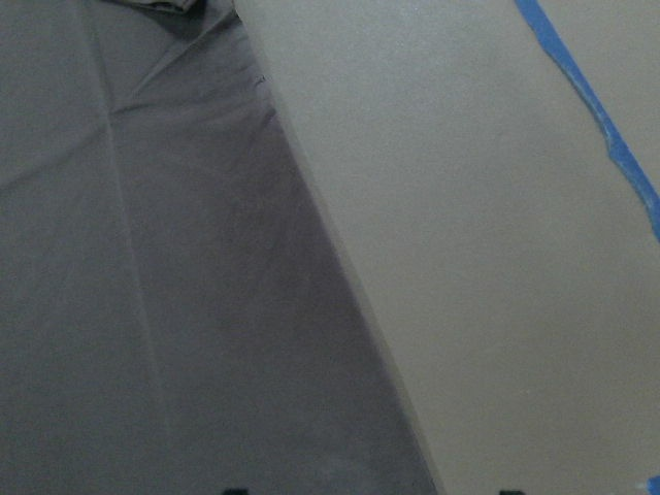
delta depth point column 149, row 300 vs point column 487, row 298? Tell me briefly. Approximately 4.9 centimetres.
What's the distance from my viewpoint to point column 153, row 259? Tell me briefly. Approximately 28.7 centimetres.
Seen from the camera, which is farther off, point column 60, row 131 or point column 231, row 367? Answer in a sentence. The farther one is point column 60, row 131.
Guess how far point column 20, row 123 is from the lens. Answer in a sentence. It's 33.2 centimetres away.
